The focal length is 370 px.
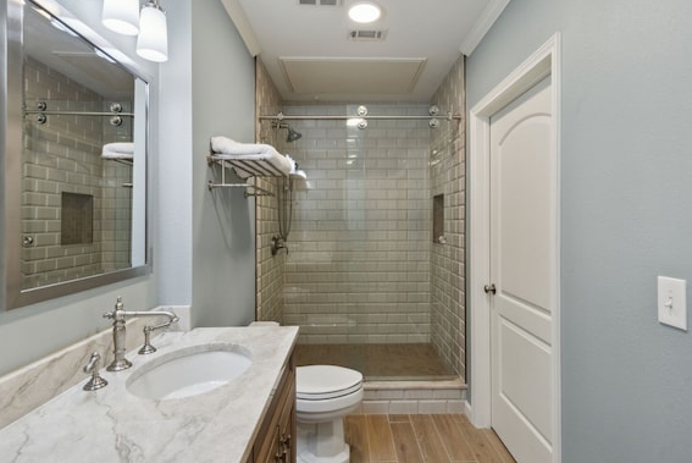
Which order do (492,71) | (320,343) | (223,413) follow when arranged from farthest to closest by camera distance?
1. (320,343)
2. (492,71)
3. (223,413)

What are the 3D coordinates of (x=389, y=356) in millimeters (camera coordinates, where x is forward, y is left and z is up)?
(3067, -369, -1038)

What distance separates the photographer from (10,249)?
85 centimetres

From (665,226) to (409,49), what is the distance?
2.02m

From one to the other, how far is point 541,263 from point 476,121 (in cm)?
106

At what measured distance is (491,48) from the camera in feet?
6.82

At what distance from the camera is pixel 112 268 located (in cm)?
124

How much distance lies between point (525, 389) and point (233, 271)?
66.4 inches

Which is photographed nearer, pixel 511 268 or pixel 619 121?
pixel 619 121

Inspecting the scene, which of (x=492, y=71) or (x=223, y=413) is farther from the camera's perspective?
(x=492, y=71)

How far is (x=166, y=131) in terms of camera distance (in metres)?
1.52

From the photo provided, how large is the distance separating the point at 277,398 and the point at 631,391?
1.07m

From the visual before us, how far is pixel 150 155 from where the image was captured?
4.77 feet

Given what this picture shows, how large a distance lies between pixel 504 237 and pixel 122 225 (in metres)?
1.89

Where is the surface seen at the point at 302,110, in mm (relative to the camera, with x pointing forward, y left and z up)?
(3544, 426, 1178)

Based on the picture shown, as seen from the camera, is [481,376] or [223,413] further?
[481,376]

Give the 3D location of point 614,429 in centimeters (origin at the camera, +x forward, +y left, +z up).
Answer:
(115, -84, -62)

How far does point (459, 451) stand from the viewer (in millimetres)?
2114

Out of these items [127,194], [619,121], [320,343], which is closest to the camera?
[619,121]

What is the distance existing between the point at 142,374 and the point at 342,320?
2228 mm

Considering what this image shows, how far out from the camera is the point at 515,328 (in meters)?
2.01

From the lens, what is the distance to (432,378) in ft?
8.75

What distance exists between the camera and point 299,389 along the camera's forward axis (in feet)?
6.40
